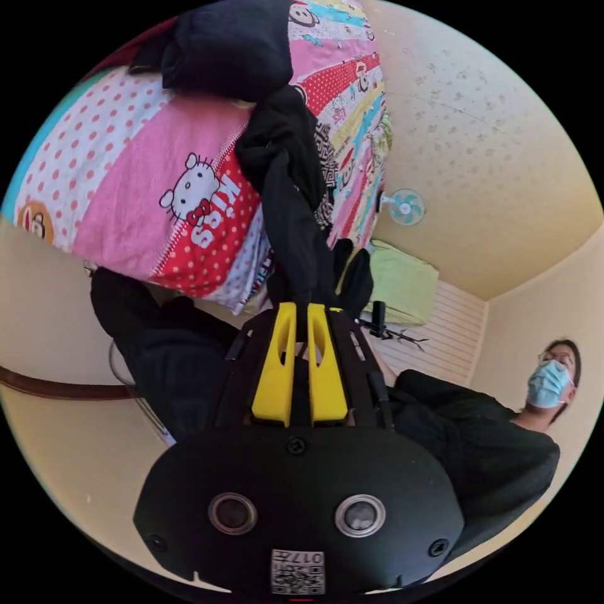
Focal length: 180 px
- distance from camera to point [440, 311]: 8.3 ft
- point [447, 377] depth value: 7.4 ft
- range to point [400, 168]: 4.1 ft
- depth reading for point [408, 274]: 8.1 ft
